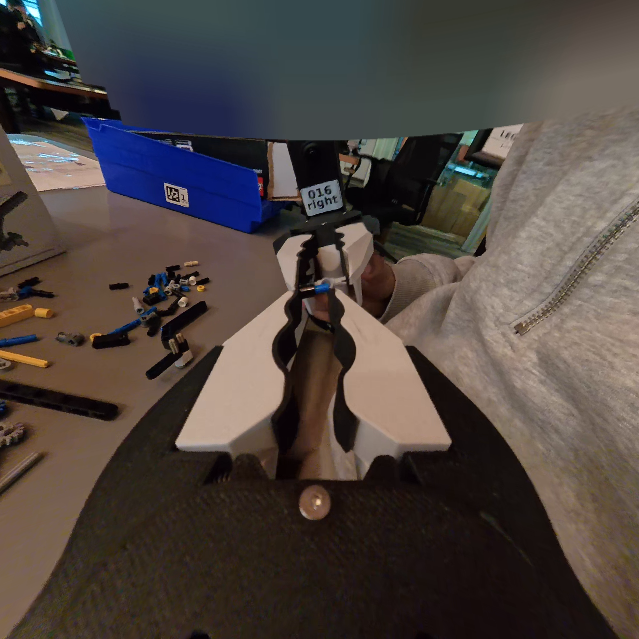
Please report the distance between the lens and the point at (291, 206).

32.2 inches

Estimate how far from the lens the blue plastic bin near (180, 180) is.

16.9 inches

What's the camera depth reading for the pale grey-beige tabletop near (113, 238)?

13.6 inches

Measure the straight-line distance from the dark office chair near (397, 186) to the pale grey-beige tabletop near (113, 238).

84.5 inches

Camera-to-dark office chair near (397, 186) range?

81.7 inches

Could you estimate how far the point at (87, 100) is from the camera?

68.8 inches

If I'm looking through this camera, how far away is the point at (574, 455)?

4.3 inches

